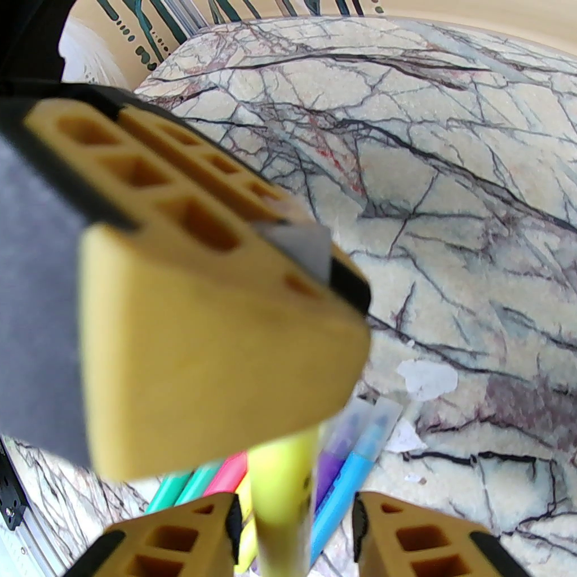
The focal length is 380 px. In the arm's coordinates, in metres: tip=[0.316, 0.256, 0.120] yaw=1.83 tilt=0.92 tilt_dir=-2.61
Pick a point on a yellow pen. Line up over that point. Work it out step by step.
Yellow pen: pixel (284, 484)
Going straight down, the gripper lands at: (307, 480)
Gap right in the image ~ 0.000 m
Gap up in the image ~ 0.000 m
Image right, in the arm's axes = (cos(yaw), sin(yaw)) = (cos(1.83), sin(1.83)) = (-0.256, 0.967)
Image up, in the arm's axes = (-sin(yaw), cos(yaw)) = (-0.967, -0.256)
Move = gap right * image right + gap up * image up = 0.000 * (-0.256, 0.967) + 0.000 * (-0.967, -0.256) = (0.000, 0.000) m
Target = tip + move = (0.316, 0.256) + (0.000, 0.000) = (0.316, 0.256) m
Length of the move = sqrt(0.000**2 + 0.000**2) = 0.000 m
Lined up before the move (within 0.02 m)? 0.000 < 0.02, so yes
